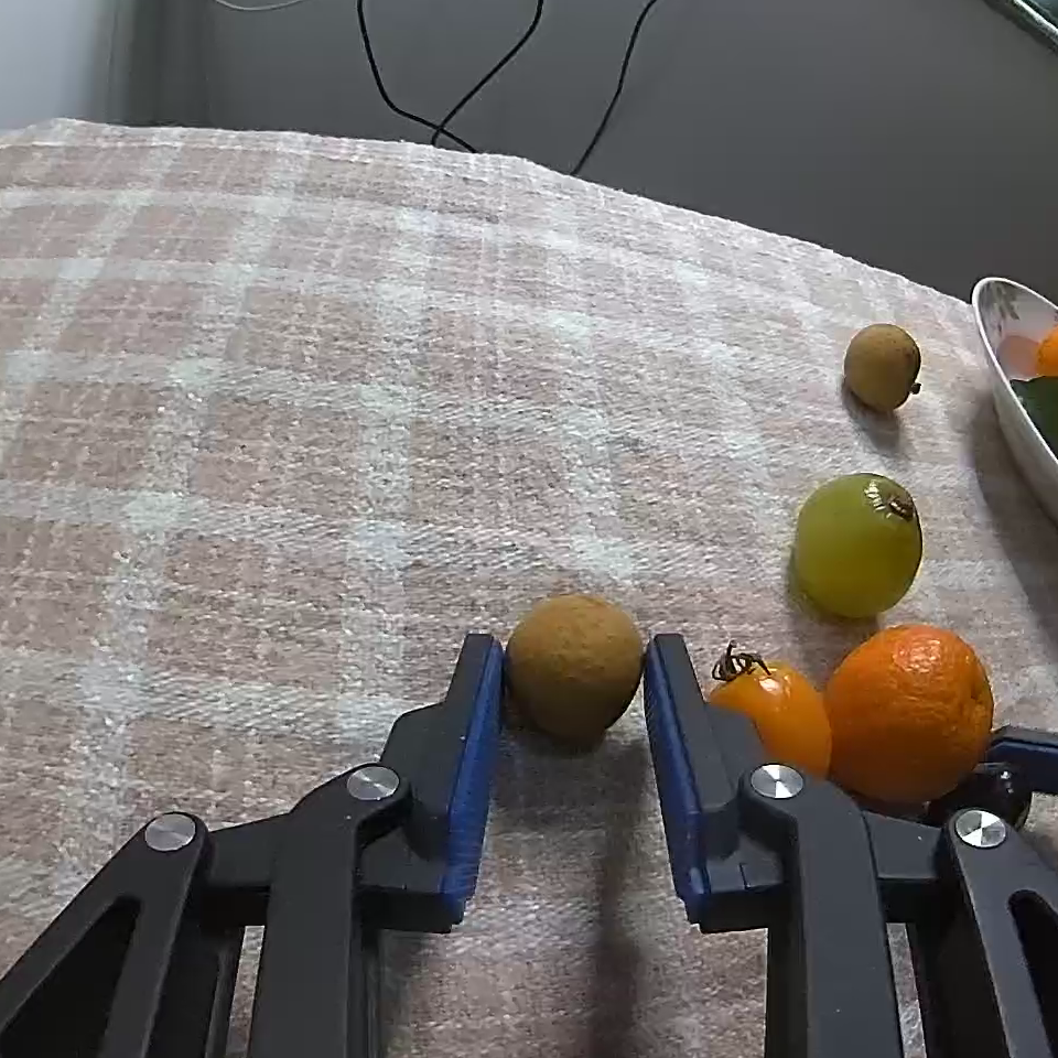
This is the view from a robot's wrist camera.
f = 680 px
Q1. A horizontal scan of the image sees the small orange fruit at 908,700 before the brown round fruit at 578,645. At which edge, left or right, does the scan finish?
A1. left

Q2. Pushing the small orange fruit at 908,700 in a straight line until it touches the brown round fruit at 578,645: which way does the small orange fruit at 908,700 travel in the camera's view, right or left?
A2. left

